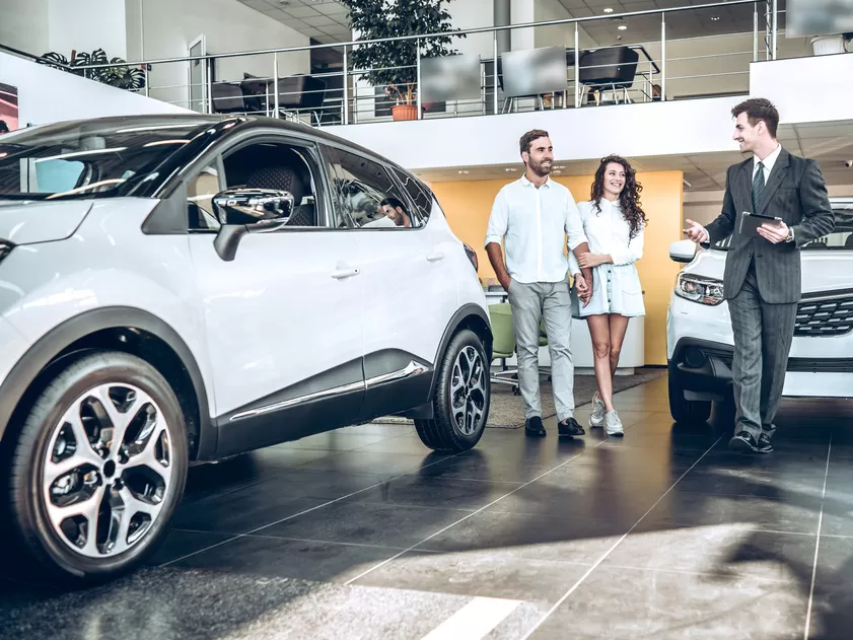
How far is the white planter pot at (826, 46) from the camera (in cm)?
918.8
